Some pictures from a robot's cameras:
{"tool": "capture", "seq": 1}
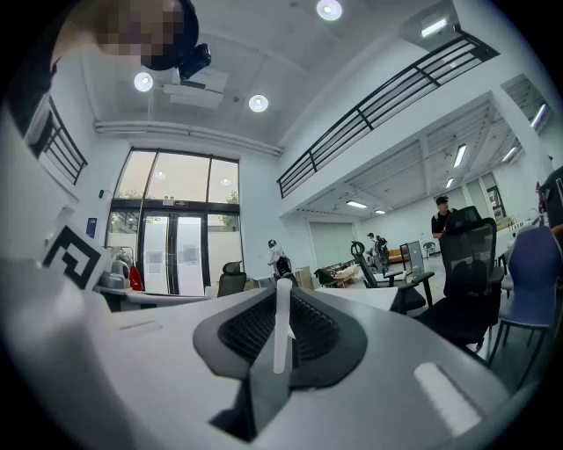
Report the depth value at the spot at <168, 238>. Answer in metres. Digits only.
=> 2.62
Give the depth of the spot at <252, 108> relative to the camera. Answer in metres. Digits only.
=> 2.82
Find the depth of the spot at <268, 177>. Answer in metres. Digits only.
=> 4.40
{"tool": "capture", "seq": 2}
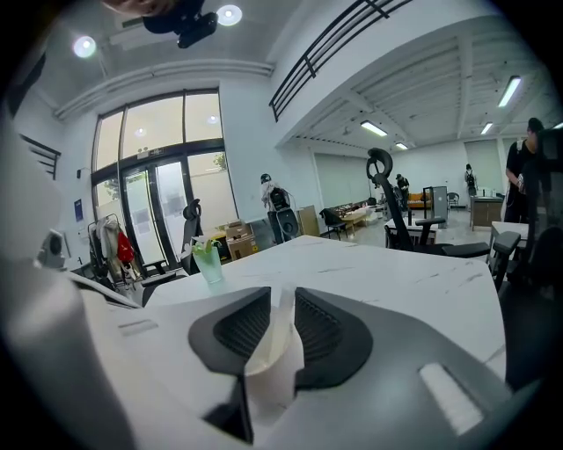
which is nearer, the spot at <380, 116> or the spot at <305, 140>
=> spot at <380, 116>
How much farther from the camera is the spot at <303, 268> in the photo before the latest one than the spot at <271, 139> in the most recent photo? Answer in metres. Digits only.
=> 0.90
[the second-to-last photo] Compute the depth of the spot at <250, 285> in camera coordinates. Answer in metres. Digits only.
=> 2.70
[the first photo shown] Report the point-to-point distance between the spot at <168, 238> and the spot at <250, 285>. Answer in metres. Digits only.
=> 2.28
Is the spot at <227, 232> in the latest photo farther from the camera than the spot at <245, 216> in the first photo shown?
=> No.
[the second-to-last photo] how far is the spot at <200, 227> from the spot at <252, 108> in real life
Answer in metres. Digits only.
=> 3.46
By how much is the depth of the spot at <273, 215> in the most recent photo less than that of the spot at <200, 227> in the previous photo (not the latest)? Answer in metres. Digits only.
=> 0.86
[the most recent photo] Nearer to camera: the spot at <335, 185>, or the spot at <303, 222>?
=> spot at <303, 222>
